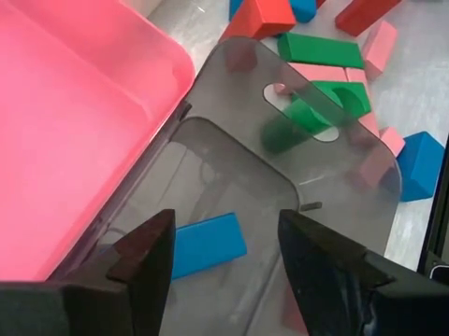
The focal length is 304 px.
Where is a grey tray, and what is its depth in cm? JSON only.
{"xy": [262, 197], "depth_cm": 24.2}
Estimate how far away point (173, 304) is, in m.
0.199
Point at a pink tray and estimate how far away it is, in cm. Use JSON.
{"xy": [29, 140], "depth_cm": 19.5}
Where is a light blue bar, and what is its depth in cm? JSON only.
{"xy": [206, 246], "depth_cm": 19.3}
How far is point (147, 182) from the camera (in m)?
0.215
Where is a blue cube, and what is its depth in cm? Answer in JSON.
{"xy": [421, 162], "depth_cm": 27.4}
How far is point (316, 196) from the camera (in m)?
0.236
